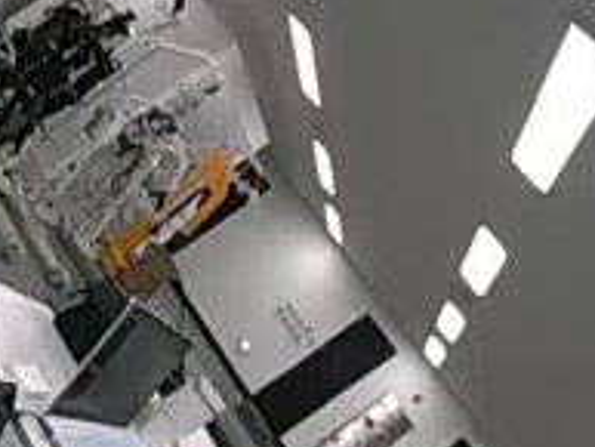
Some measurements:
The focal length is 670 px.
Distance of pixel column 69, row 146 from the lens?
Close to 521 cm.
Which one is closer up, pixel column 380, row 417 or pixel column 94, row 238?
Should be pixel column 94, row 238.
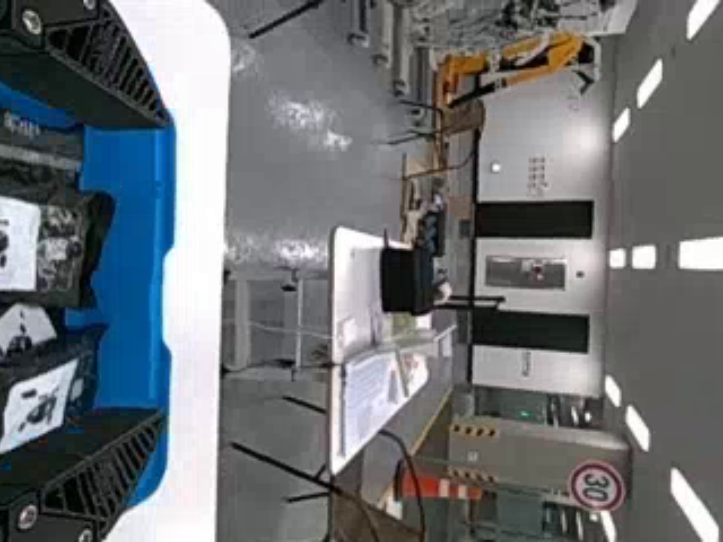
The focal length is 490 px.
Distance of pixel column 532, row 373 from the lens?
Close to 960 cm.
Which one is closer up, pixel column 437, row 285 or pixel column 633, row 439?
Should be pixel column 437, row 285.
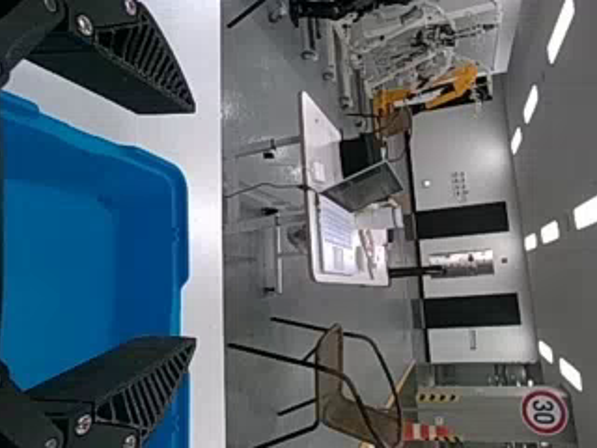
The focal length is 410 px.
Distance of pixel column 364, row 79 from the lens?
Close to 554 cm.
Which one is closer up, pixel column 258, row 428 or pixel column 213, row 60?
Should be pixel column 213, row 60.
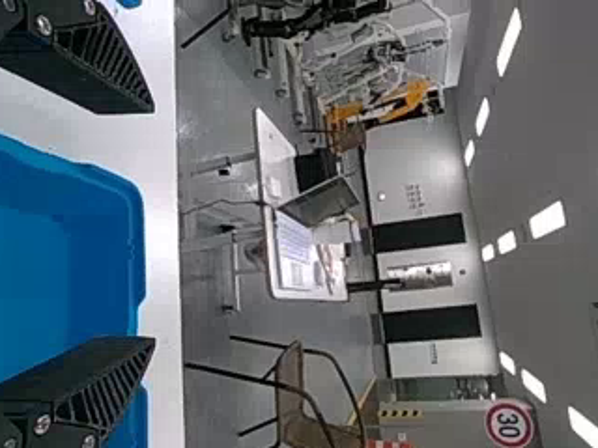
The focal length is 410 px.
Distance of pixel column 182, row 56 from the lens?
Close to 232 cm.
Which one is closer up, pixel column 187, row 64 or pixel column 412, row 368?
Should be pixel column 187, row 64.
